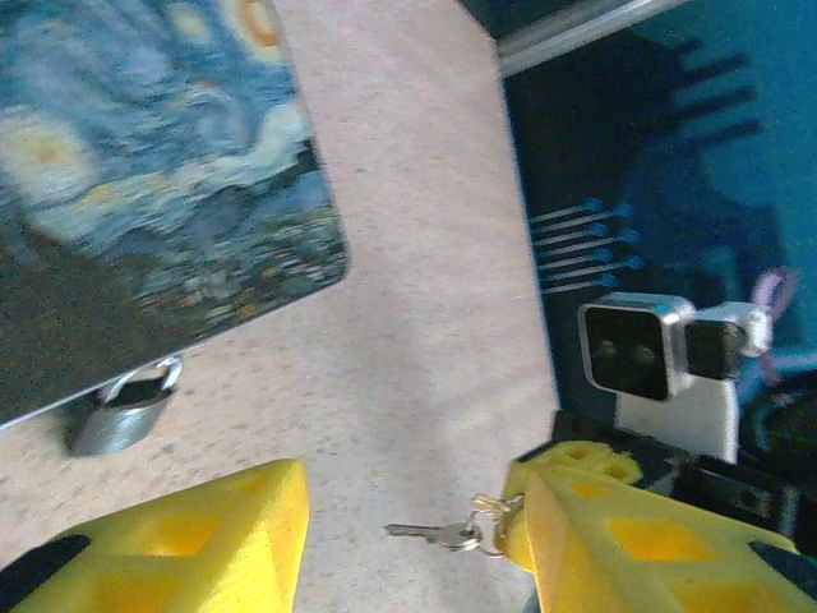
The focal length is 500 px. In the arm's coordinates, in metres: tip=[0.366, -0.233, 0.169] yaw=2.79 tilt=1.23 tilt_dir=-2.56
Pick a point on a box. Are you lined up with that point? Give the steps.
Box: at (128, 166)
Spot straight below the gripper: (27, 491)
Gap right in the image ≈ -0.029 m, after correcting for the viewing angle (in raw pixels, the point is right of the landing spot)
Gap up in the image ≈ 0.086 m
Image right, in the arm's axes = (cos(yaw), sin(yaw)) = (cos(2.79), sin(2.79)) = (-0.939, 0.344)
Image up, in the arm's axes = (-sin(yaw), cos(yaw)) = (-0.344, -0.939)
Move = gap right * image right + gap up * image up = -0.029 * (-0.939, 0.344) + 0.086 * (-0.344, -0.939) = (-0.002, -0.091) m
Goal = tip + move = (0.366, -0.233) + (-0.002, -0.091) = (0.364, -0.324) m
Length of the move = sqrt((-0.002)^2 + (-0.091)^2) = 0.091 m
Lined up (within 0.02 m)? 0.091 >= 0.02, so no
